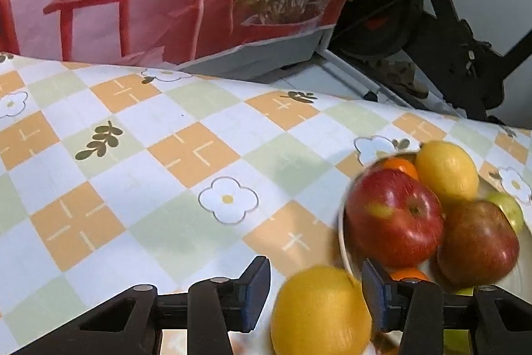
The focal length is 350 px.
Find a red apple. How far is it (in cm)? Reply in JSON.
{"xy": [395, 221], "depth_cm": 20.5}
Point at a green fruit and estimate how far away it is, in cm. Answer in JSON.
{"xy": [455, 340], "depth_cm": 18.1}
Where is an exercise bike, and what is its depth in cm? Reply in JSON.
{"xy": [385, 19], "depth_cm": 114.9}
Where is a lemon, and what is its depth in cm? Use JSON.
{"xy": [320, 321], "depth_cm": 15.2}
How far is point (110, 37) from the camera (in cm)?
57.8
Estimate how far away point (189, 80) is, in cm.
33.1
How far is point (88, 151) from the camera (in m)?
0.24
